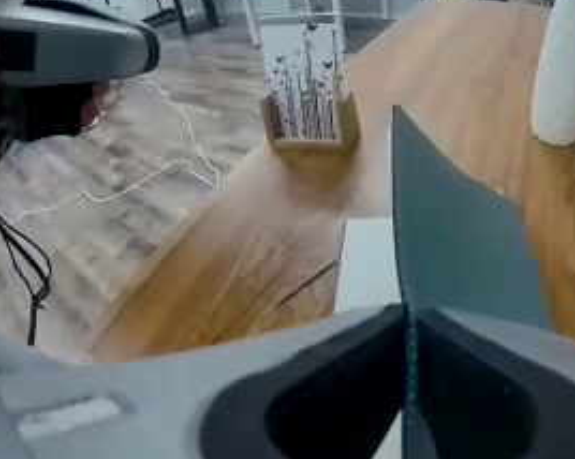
> What depth would a depth sensor at the camera report for the spot at (x=174, y=108) in inches? Number only.
91.7
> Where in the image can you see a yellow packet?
Not found
> Out of the spot at (x=554, y=61) and the spot at (x=213, y=22), which one is the farther away?
spot at (x=213, y=22)
> What's the depth of the white pages in this frame in inches? Number only.
10.1
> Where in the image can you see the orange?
Can't see any orange
